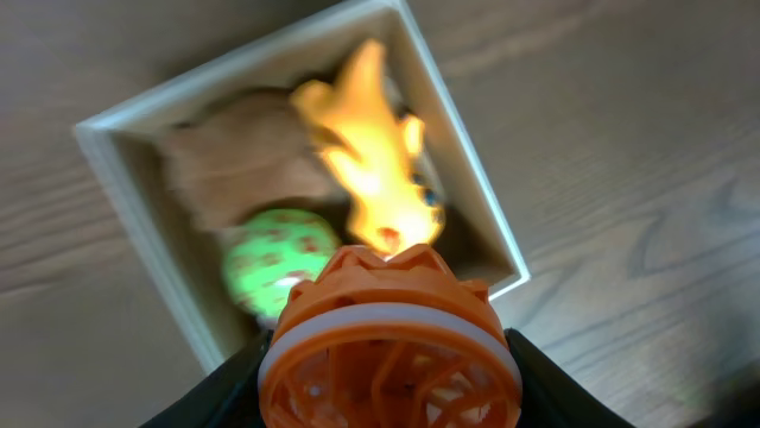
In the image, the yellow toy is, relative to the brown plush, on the right.
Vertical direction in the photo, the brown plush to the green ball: down.
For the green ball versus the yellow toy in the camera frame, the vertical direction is down.
